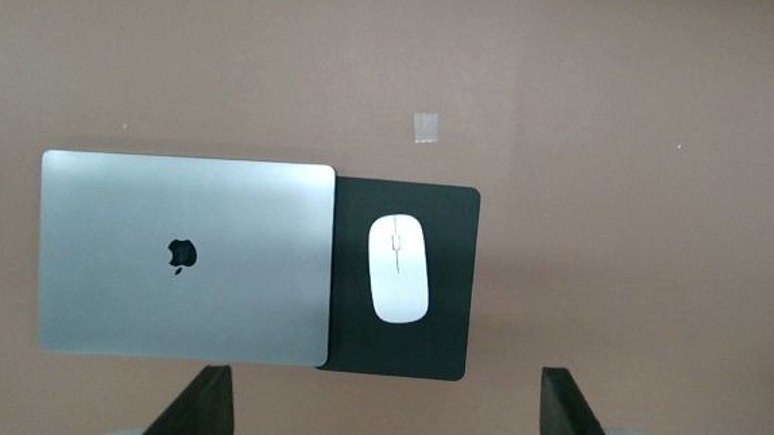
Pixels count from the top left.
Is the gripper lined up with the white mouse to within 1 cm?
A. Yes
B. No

B.

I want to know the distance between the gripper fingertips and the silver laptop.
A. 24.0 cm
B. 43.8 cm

B.

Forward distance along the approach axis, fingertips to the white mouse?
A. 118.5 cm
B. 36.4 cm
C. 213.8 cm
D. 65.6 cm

B.

